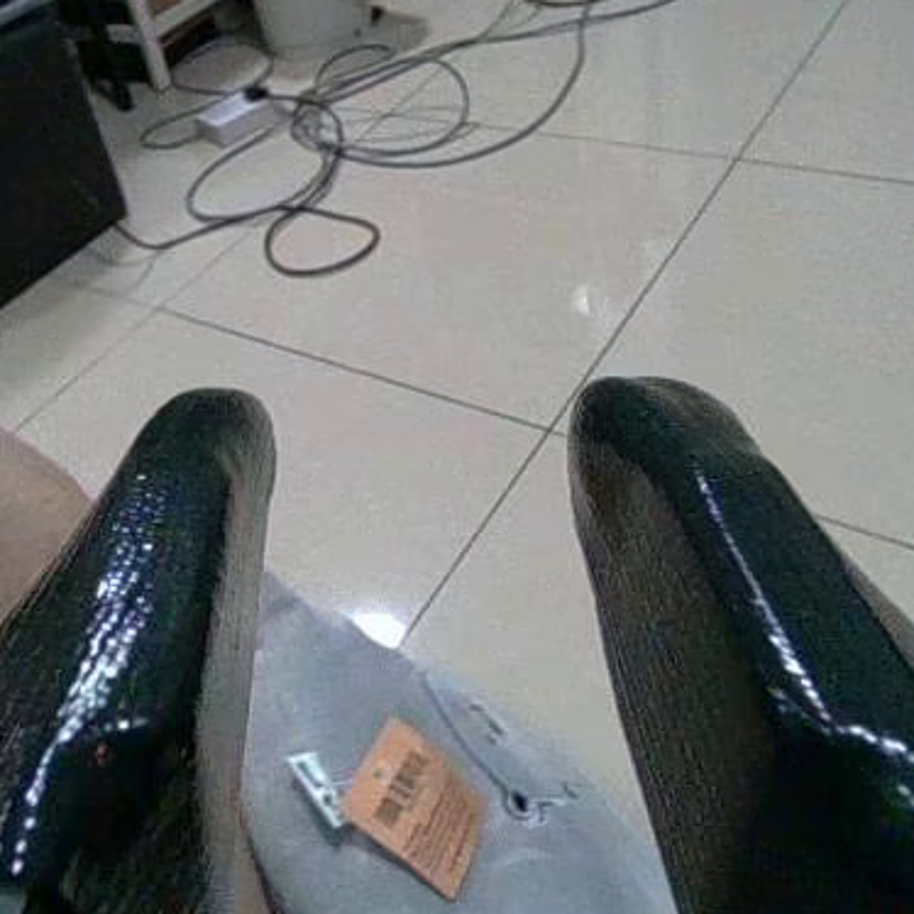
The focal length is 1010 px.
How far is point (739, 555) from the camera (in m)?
0.067
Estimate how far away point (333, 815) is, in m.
0.347
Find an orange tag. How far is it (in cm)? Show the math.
Position in the image: (397, 805)
Opposite edges: (362, 761), (473, 846)
Apparent size = sqrt((473 - 362)^2 + (846 - 761)^2) = 140 px
Actual size: about 4.7 cm
Distance = focal length * actual size / apparent size = 1010 * 4.7 / 140 = 33.9 cm
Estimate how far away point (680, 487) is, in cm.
7.5
